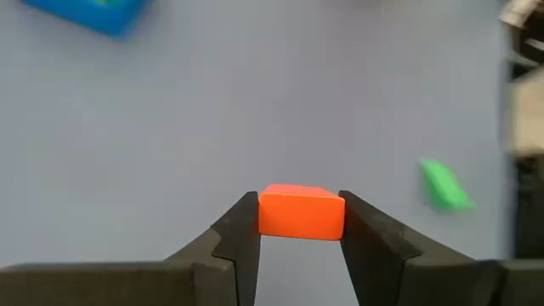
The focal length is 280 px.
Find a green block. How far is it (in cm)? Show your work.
Location: (448, 195)
Edge pixels: (423, 160), (457, 210)
Span in pixels = sqrt((457 - 423)^2 + (210 - 160)^2) = 60 px
True span ≈ 7.0 cm
Distance = focal length * true span / span in pixels = 280 * 7.0 / 60 = 32.7 cm
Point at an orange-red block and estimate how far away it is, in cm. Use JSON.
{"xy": [301, 209], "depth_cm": 9.9}
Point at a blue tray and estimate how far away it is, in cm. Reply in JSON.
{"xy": [106, 15], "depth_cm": 26.8}
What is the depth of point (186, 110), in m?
0.303
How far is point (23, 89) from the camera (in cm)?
27.2
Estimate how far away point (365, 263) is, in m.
0.077
